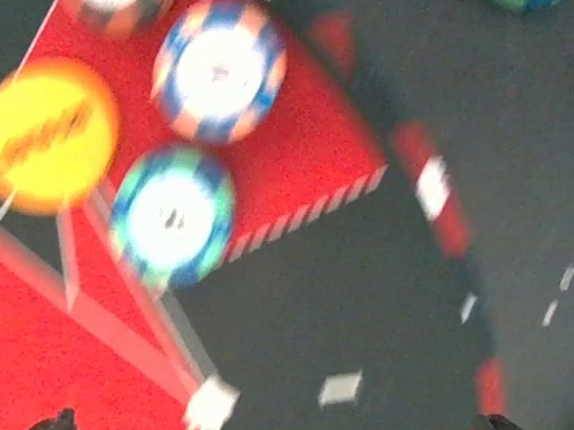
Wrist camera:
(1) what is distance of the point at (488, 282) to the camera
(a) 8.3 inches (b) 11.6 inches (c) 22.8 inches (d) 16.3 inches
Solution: a
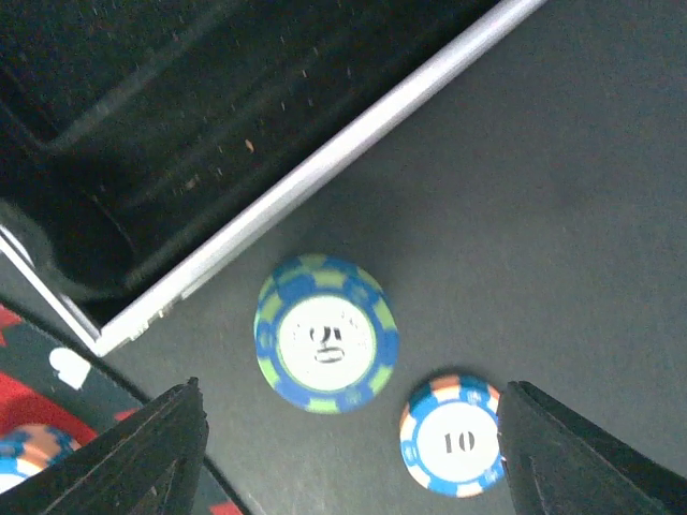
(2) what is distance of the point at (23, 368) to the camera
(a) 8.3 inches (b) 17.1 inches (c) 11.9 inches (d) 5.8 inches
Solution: d
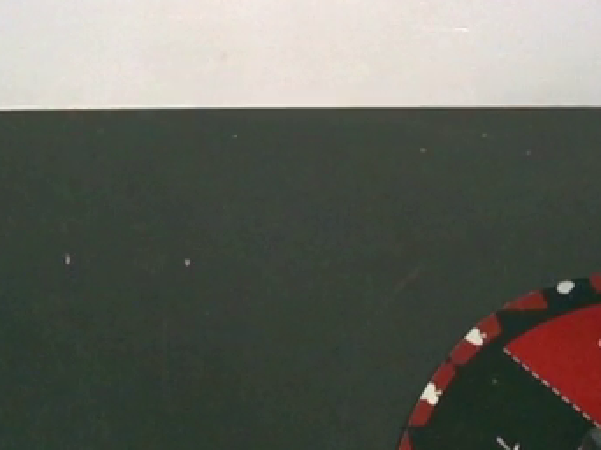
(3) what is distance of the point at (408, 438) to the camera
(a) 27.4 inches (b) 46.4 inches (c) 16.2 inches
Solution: c
